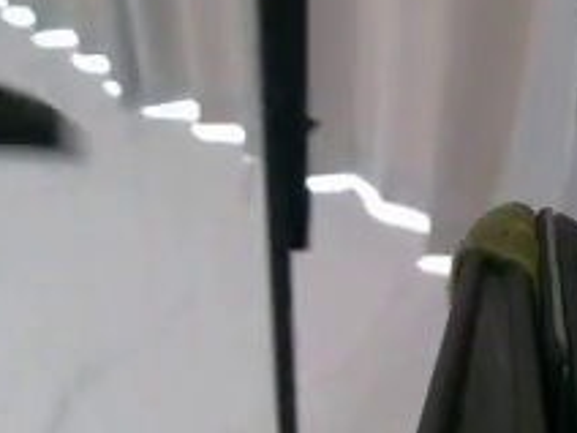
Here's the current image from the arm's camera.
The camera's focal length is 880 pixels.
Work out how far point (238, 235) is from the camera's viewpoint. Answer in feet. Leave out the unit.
5.2

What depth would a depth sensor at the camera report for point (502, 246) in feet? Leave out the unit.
0.4

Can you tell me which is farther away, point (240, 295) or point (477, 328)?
point (240, 295)

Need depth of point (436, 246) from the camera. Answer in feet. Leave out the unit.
5.1

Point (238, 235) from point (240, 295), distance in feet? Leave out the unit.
0.5

